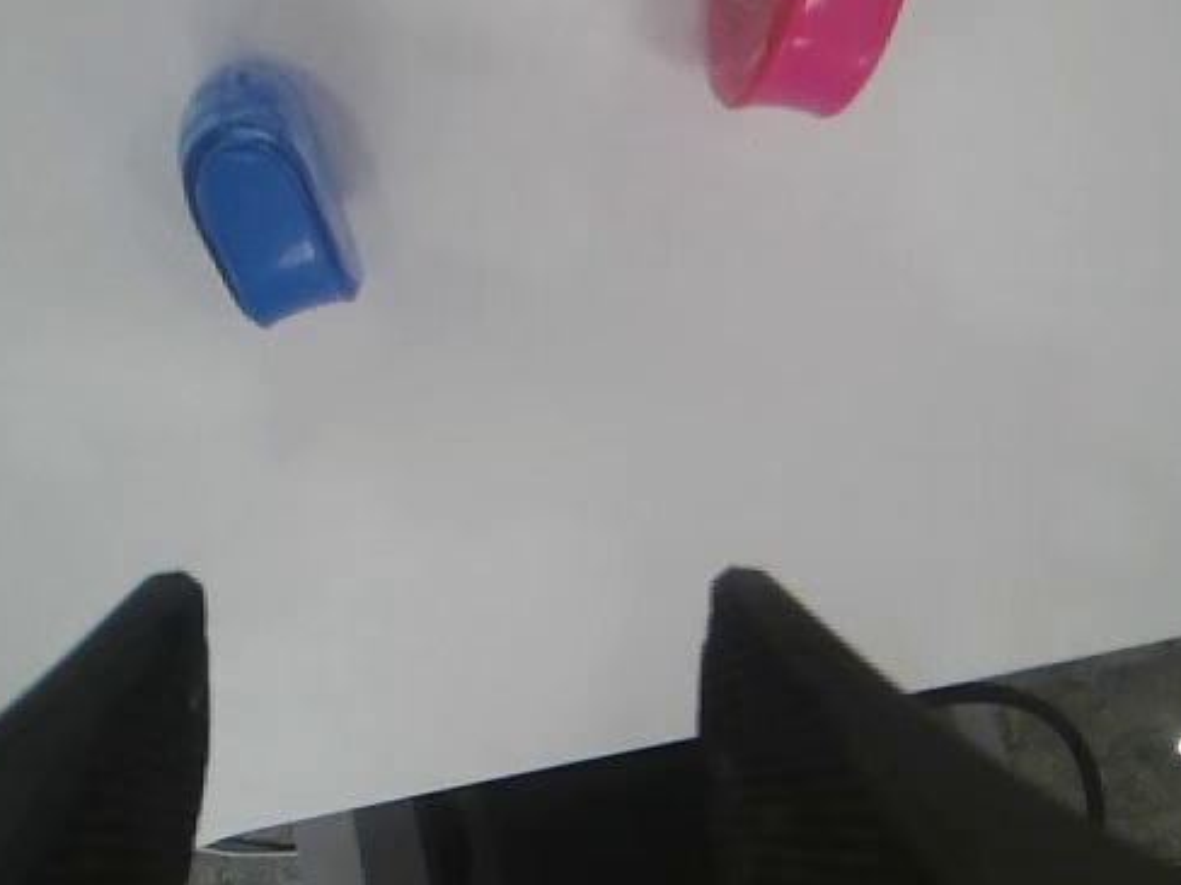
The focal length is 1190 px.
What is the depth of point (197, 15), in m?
0.20
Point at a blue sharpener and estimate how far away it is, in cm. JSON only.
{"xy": [269, 216], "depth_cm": 17.4}
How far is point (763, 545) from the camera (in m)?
0.25
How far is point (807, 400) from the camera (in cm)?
23.7
